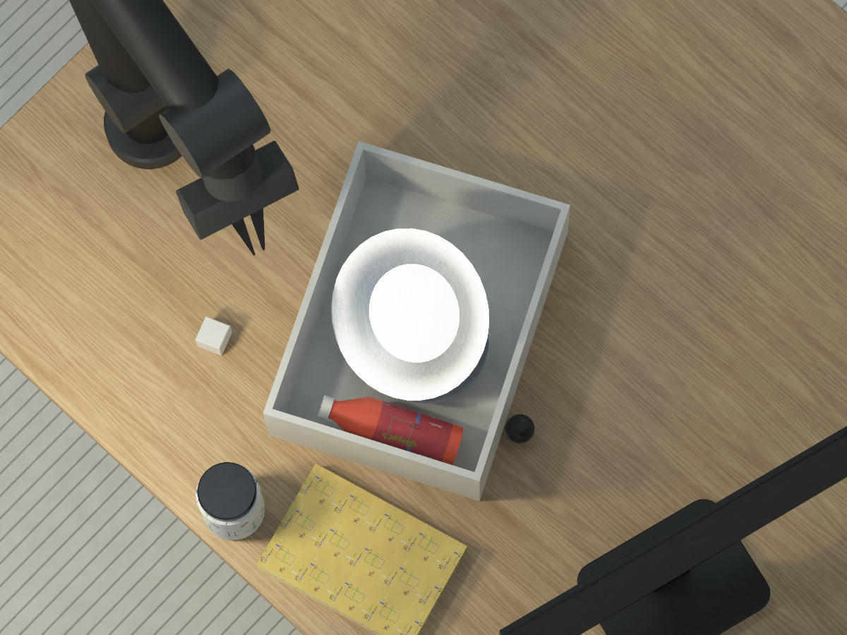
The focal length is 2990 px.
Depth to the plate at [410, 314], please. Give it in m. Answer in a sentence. It's about 4.00 metres away.
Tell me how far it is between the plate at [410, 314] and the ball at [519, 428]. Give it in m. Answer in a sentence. I get 0.21 metres.
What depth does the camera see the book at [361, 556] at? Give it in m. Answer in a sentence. It's about 3.99 metres away.
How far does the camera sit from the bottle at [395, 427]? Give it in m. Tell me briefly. Roughly 3.98 metres.
